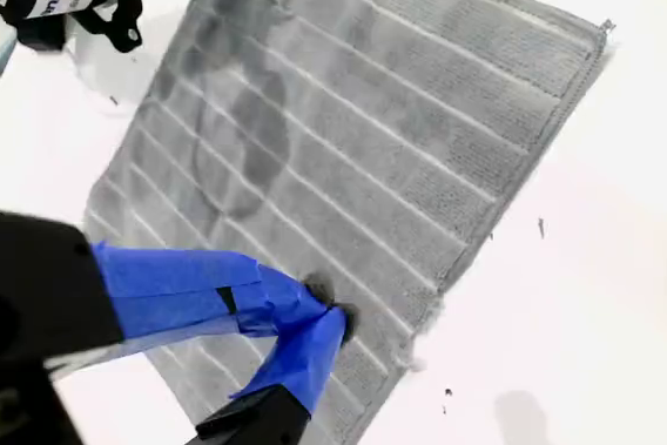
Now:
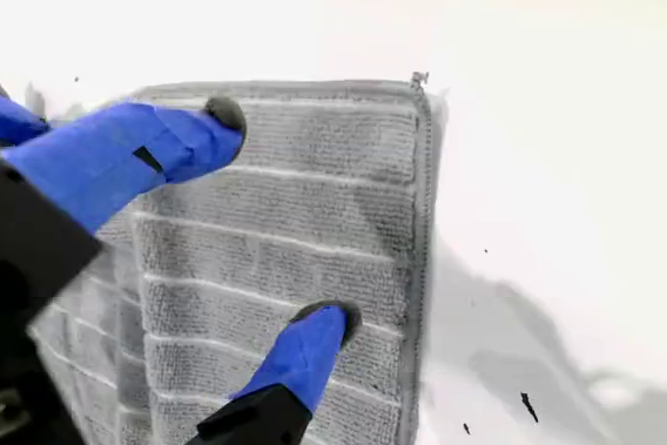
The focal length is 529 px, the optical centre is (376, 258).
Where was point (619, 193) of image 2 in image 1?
[655, 102]
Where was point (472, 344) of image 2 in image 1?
[521, 184]
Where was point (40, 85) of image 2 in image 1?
out of view
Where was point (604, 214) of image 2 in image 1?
[641, 113]
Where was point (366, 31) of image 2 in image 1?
out of view
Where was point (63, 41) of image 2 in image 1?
out of view
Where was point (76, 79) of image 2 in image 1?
out of view
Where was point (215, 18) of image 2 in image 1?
out of view
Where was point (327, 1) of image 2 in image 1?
out of view
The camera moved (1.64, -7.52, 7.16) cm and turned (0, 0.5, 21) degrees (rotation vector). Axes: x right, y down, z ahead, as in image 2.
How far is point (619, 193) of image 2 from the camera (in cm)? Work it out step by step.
Same point in image 1: (655, 102)
Lens distortion: small
Without the rotation = (655, 102) rotated by (0, -0.5, -21) degrees = (575, 14)
Disparity in y = 14 - 193 = -179 px
Pixels from centre = 14 - 258 = -244 px
Depth = (focal length × move down - pixels from centre × move ahead) / disparity = (529 × (-7.52) - (-244) × 7.16) / (-179) = (-3978.08 - (-1747.04)) / (-179) = -2231.04 / (-179) = 12.5 cm
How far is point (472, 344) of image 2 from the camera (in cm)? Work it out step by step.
Same point in image 1: (521, 184)
Lens distortion: small
Without the rotation = (521, 184) rotated by (0, -0.5, -21) degrees = (480, 138)
Disparity in y = 138 - 344 = -206 px
Pixels from centre = 138 - 258 = -120 px
Depth = (focal length × move down - pixels from centre × move ahead) / disparity = (529 × (-7.52) - (-120) × 7.16) / (-206) = (-3978.08 - (-859.2)) / (-206) = -3118.88 / (-206) = 15.1 cm
